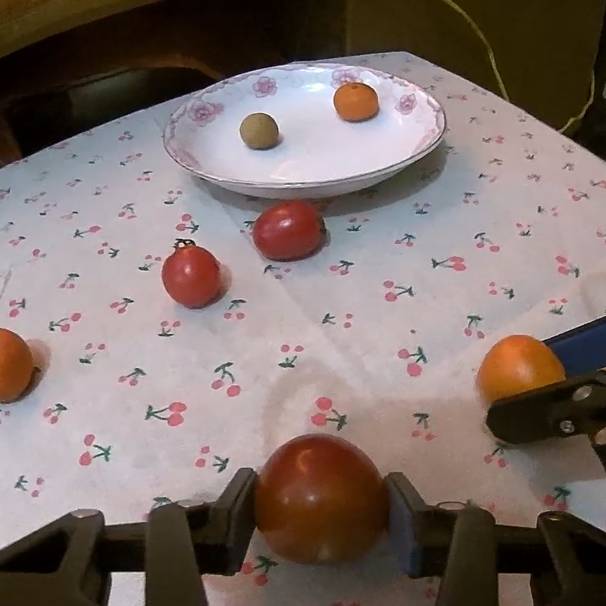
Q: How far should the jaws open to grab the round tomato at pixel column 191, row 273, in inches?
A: 1.3in wide.
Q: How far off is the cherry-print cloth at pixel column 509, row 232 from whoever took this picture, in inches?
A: Looks like 10.0in.
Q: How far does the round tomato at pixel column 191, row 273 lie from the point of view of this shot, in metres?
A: Around 0.217m.
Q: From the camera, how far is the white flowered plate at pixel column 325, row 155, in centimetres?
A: About 29.6cm.
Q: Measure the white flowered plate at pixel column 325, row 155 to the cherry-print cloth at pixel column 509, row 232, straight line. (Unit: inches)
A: My estimate is 5.1in.
